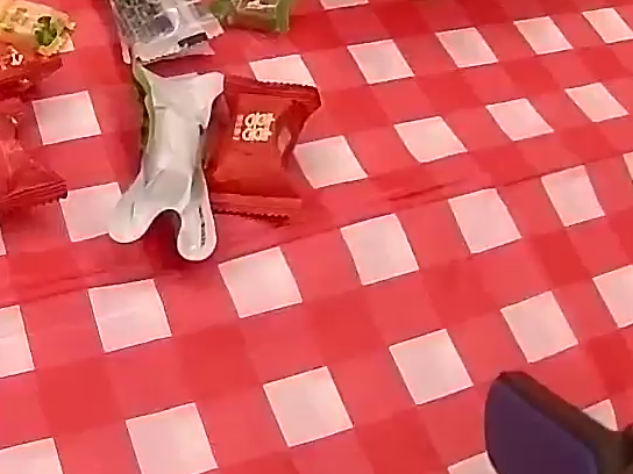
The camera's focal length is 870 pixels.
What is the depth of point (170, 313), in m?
0.344
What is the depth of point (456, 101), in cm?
44.3
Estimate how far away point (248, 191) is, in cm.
37.3
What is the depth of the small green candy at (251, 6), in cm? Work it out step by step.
Physical size: about 4.2 cm
Opposite edges: (212, 0), (291, 13)
Size in the image = sqrt((291 - 212)^2 + (13 - 0)^2) = 80 px
Depth = focal length * physical size / size in the image = 870 * 4.2 / 80 = 45.7 cm
